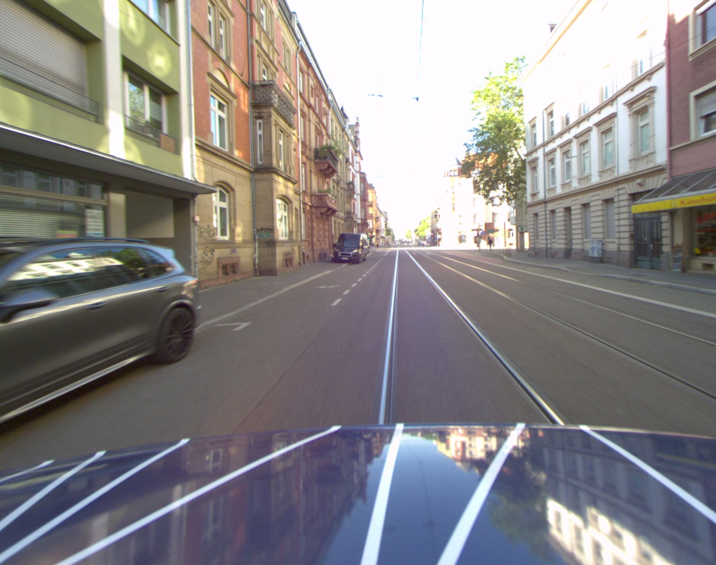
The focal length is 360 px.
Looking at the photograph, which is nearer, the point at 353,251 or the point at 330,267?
the point at 330,267

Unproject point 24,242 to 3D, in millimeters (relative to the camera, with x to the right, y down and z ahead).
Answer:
(-6468, -843, 7848)

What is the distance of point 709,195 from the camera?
9.45 meters

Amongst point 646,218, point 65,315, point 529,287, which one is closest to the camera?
point 65,315

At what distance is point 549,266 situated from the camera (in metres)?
18.7

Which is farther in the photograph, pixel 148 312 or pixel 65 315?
pixel 148 312

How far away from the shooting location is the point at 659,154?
13031mm

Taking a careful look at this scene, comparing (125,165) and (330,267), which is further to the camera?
(330,267)

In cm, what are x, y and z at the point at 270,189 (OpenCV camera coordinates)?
(-403, -449, 1724)

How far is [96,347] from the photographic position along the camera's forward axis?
13.3 ft

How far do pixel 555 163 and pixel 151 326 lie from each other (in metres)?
25.8

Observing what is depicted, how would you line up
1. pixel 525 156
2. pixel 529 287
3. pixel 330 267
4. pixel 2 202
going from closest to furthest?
pixel 2 202
pixel 529 287
pixel 330 267
pixel 525 156

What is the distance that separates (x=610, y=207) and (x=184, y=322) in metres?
20.2

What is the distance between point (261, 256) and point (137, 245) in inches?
223

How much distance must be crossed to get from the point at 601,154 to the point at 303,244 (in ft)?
63.4

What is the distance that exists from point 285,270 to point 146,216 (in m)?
7.22

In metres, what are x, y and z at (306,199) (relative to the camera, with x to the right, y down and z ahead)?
(-3.72, -6.25, 26.78)

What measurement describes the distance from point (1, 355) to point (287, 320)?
206 inches

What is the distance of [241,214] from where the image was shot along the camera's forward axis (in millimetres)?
16225

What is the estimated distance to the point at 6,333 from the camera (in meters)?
3.18

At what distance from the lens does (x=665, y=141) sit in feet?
41.2

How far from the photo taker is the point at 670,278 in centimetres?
1147

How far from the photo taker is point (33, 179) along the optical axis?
293 inches
